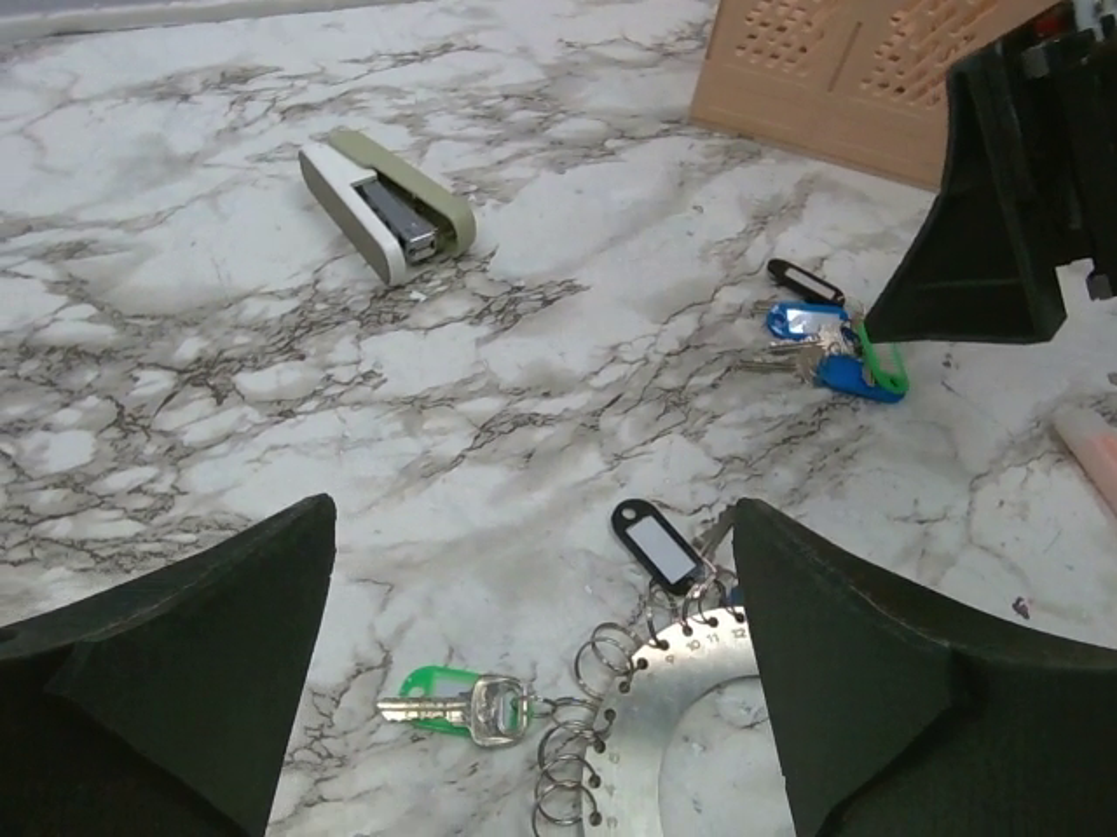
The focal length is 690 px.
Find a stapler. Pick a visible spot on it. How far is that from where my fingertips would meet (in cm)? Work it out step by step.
Where the fingertips would meet: pixel (533, 513), depth: about 14.9 cm
Stapler: pixel (397, 217), depth: about 36.1 cm
Ahead = object depth - fingertip depth = 36.1 - 14.9 = 21.2 cm
Right of the fingertips: about -8.2 cm
Down from the fingertips: about -13.0 cm
Distance = sqrt(ahead^2 + right^2 + down^2) = sqrt(21.2^2 + (-8.2)^2 + (-13.0)^2) = 26.2 cm
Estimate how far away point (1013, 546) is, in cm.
31.2
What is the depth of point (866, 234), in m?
0.428
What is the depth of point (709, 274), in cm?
39.1
